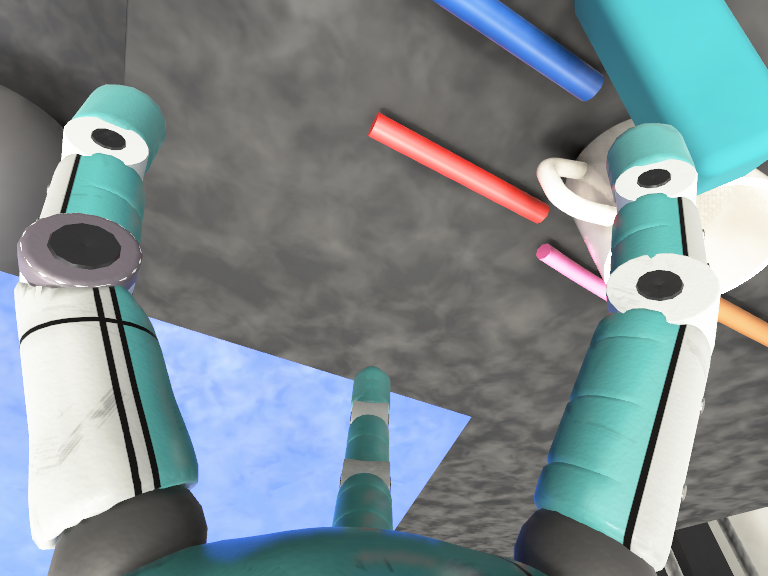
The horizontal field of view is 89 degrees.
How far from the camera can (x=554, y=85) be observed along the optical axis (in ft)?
0.78

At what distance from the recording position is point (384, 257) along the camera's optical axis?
337 mm

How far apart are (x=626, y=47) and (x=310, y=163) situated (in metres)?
0.19

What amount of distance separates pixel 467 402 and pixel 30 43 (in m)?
1.20

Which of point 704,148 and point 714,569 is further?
point 714,569

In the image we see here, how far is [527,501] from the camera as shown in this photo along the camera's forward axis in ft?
2.44

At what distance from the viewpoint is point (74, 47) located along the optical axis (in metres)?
0.88

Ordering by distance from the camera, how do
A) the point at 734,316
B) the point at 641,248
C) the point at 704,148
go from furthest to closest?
1. the point at 734,316
2. the point at 704,148
3. the point at 641,248

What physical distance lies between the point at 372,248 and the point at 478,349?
0.576 feet

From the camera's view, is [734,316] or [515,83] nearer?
[515,83]

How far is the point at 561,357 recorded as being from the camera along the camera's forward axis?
42.6 cm

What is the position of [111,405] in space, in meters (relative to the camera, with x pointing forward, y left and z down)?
(0.048, 0.034, 0.015)

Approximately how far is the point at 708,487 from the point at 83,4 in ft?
4.97

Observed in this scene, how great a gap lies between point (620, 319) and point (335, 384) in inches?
17.17

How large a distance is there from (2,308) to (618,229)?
51.6cm

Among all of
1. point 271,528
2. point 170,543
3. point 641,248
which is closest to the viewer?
point 170,543

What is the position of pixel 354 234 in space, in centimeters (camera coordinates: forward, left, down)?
(32.1, 2.4, -4.4)

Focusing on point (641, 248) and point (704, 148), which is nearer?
point (641, 248)

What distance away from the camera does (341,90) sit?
9.61 inches

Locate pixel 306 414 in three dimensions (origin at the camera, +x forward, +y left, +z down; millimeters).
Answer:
(483, 96, 157)

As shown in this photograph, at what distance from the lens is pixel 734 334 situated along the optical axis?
0.39 meters

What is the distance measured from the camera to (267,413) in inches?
18.66

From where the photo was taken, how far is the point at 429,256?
0.33 meters
